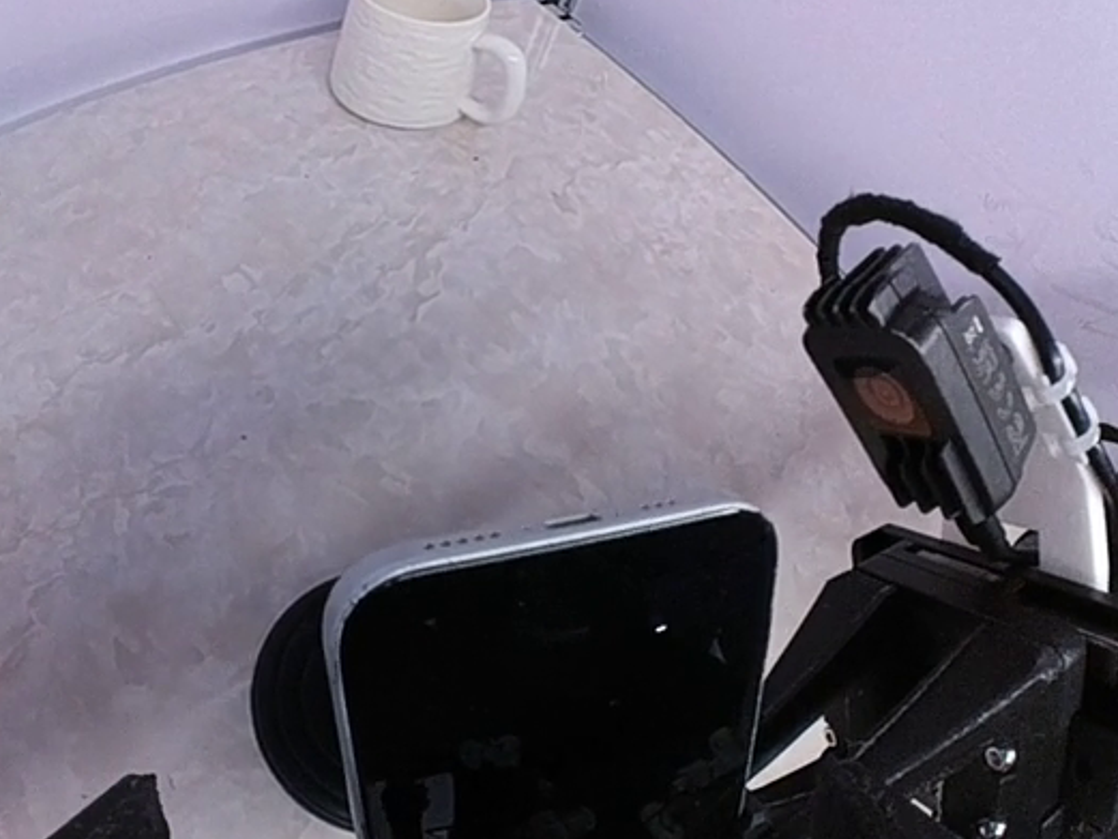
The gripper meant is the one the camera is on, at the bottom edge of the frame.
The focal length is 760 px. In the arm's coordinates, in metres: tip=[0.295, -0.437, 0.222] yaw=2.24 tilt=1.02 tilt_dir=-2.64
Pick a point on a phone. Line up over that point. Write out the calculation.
Phone: pixel (548, 685)
Where the gripper would land: (468, 824)
Error right in the image ≈ 0.008 m
Error up in the image ≈ 0.019 m
Image right, in the arm's axes = (cos(yaw), sin(yaw)) = (cos(2.24), sin(2.24)) = (-0.620, 0.784)
Image up, in the arm's axes = (-sin(yaw), cos(yaw)) = (-0.784, -0.620)
Move = error right · image right + error up · image up = 0.008 · (-0.620, 0.784) + 0.019 · (-0.784, -0.620) = (-0.020, -0.006) m
Goal = tip + move = (0.295, -0.437) + (-0.020, -0.006) = (0.275, -0.443) m
Length of the move = √((-0.020)² + (-0.006)²) = 0.021 m
Lined up before the move (within 0.02 m)? 0.021 ≥ 0.02, so no
